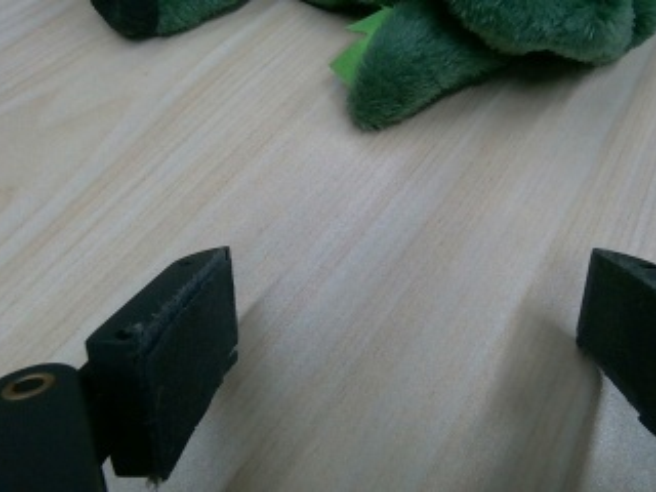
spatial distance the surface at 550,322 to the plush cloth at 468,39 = 0.081 m.
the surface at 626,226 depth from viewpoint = 0.111 m.
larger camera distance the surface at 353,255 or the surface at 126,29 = The surface at 126,29.
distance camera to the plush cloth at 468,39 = 0.123 m.
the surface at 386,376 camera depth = 0.099 m.
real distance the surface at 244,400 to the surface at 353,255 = 0.043 m.
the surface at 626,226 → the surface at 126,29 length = 0.167 m.
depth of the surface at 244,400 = 0.099 m.
